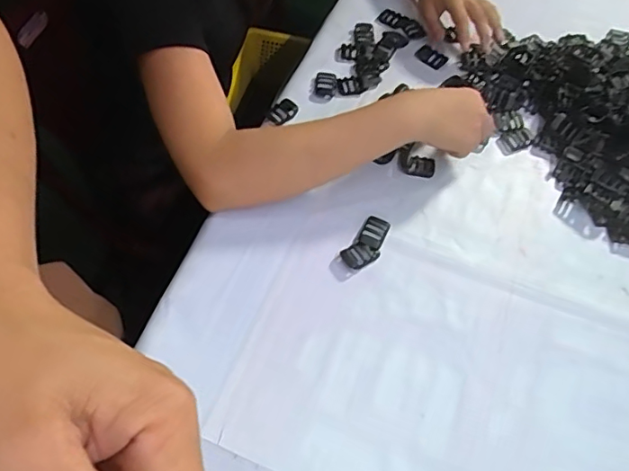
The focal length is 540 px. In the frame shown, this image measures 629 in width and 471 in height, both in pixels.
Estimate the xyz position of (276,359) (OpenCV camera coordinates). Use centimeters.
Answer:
(-3.3, 11.0, 47.5)

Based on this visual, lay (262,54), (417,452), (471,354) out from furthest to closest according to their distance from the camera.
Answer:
1. (262,54)
2. (471,354)
3. (417,452)

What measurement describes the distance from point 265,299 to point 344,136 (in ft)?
0.56

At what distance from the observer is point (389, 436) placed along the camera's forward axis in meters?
0.45

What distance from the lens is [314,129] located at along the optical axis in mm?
520

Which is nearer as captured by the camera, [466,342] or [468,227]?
[466,342]

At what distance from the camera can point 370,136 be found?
0.51 metres

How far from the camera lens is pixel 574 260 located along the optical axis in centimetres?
57.0

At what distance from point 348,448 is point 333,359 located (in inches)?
2.94

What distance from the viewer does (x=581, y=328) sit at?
20.74 inches

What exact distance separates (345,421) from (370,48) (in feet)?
1.55

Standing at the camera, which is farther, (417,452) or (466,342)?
(466,342)

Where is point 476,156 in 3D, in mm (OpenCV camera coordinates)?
(190, -92, 633)

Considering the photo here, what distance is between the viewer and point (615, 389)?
49.7 centimetres

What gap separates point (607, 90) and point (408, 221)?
325 mm

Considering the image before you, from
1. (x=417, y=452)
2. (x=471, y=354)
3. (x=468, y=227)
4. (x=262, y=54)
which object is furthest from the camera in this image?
(x=262, y=54)

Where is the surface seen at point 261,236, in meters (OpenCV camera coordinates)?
(-0.053, 0.001, 0.539)

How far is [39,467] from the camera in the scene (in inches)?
5.25

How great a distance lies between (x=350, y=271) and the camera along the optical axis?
1.736 feet

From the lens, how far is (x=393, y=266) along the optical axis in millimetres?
539

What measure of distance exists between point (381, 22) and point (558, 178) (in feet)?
1.04

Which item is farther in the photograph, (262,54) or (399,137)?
(262,54)

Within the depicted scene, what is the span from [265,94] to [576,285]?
641 mm
